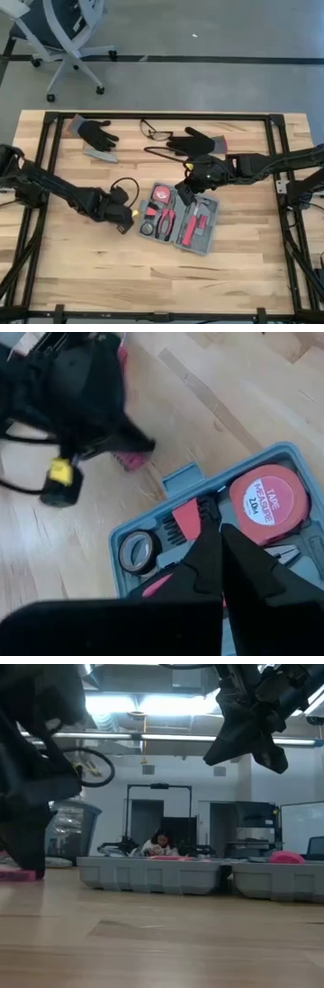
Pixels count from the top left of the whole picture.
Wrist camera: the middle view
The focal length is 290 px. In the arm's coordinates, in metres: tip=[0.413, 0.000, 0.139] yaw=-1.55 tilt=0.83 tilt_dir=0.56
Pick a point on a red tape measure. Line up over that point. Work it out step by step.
Red tape measure: at (268, 506)
Going straight down, the gripper lands at: (299, 570)
Offset right in the picture: about -0.013 m
Offset up in the picture: about 0.048 m
Picture right, in the arm's axes = (cos(yaw), sin(yaw)) = (cos(-1.55), sin(-1.55)) = (0.021, -1.000)
Picture up, in the arm's axes = (-sin(yaw), cos(yaw)) = (1.000, 0.021)
Move = offset right * picture right + offset up * picture up = -0.013 * (0.021, -1.000) + 0.048 * (1.000, 0.021) = (0.048, 0.014) m
Goal = tip + move = (0.413, 0.000) + (0.048, 0.014) = (0.461, 0.014) m
Distance to move = sqrt(0.048^2 + 0.014^2) = 0.050 m
Lined up to begin with (within 0.02 m)? 0.050 >= 0.02, so no
